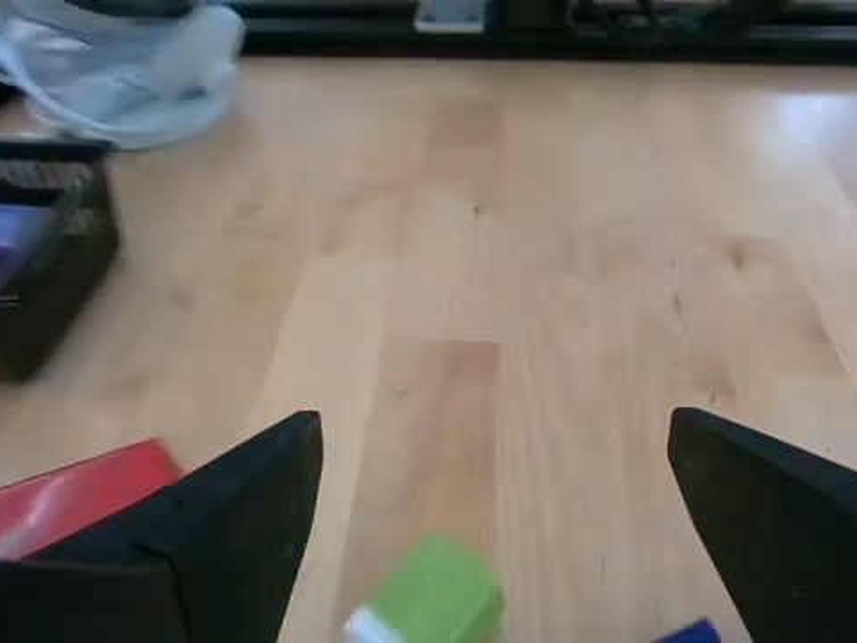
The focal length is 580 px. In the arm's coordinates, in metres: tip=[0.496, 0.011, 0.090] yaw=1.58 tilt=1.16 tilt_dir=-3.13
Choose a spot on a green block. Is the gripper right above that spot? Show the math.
Green block: at (432, 595)
Going straight down, the gripper lands at: (481, 572)
Error right in the image ≈ -0.013 m
Error up in the image ≈ -0.007 m
Image right, in the arm's axes = (cos(yaw), sin(yaw)) = (cos(1.58), sin(1.58)) = (-0.009, 1.000)
Image up, in the arm's axes = (-sin(yaw), cos(yaw)) = (-1.000, -0.009)
Move = error right × image right + error up × image up = -0.013 × (-0.009, 1.000) + (-0.007) × (-1.000, -0.009) = (0.007, -0.013) m
Goal = tip + move = (0.496, 0.011) + (0.007, -0.013) = (0.503, -0.002) m
Distance to move = √(0.007² + (-0.013)²) = 0.015 m
Lined up (within 0.02 m)? 0.015 < 0.02, so yes
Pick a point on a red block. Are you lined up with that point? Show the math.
Red block: at (70, 501)
Going straight down, the gripper lands at: (481, 572)
Error right in the image ≈ -0.121 m
Error up in the image ≈ 0.021 m
Image right, in the arm's axes = (cos(yaw), sin(yaw)) = (cos(1.58), sin(1.58)) = (-0.009, 1.000)
Image up, in the arm's axes = (-sin(yaw), cos(yaw)) = (-1.000, -0.009)
Move = error right × image right + error up × image up = -0.121 × (-0.009, 1.000) + 0.021 × (-1.000, -0.009) = (-0.020, -0.121) m
Goal = tip + move = (0.496, 0.011) + (-0.020, -0.121) = (0.476, -0.110) m
Distance to move = √((-0.020)² + (-0.121)²) = 0.123 m
Lined up (within 0.02 m)? 0.123 ≥ 0.02, so no
